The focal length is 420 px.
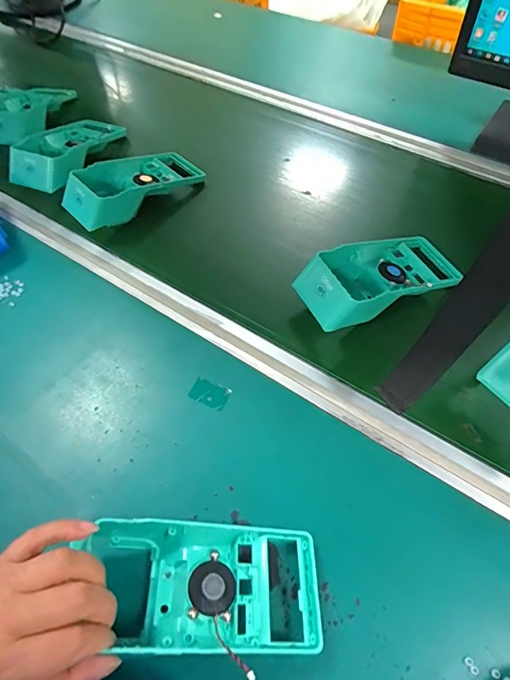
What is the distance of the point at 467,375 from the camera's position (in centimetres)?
42.7

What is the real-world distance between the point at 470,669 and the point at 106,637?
0.825 feet

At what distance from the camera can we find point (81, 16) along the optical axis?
1035 millimetres

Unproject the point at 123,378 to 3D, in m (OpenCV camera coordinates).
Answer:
(-0.136, 0.040, 0.437)

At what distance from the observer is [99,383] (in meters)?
0.43

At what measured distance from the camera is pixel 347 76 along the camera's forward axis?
1.85 meters

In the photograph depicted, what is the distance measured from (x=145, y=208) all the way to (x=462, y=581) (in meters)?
0.54

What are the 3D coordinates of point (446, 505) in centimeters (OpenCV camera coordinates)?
(16.7, 14.4, 36.5)

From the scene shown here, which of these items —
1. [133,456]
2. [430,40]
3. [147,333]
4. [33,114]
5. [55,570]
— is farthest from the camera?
[430,40]

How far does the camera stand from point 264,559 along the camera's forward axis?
32.3 centimetres

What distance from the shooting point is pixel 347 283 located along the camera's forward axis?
0.50 metres

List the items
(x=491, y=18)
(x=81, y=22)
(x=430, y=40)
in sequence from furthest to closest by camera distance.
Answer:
(x=81, y=22), (x=430, y=40), (x=491, y=18)

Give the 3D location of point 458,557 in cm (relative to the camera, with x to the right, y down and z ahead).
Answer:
(16.6, 17.7, 34.3)

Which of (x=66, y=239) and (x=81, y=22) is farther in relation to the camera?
(x=81, y=22)

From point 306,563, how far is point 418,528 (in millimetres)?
103

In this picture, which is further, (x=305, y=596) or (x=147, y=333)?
(x=147, y=333)

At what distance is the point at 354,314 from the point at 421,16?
2.439ft

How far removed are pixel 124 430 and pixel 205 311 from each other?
0.16 metres

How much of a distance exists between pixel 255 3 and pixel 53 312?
5.229 feet

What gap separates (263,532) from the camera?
333 millimetres

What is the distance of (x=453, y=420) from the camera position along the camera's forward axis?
40.5 centimetres

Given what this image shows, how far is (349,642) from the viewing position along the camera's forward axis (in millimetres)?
308

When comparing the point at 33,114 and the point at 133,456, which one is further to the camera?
the point at 33,114
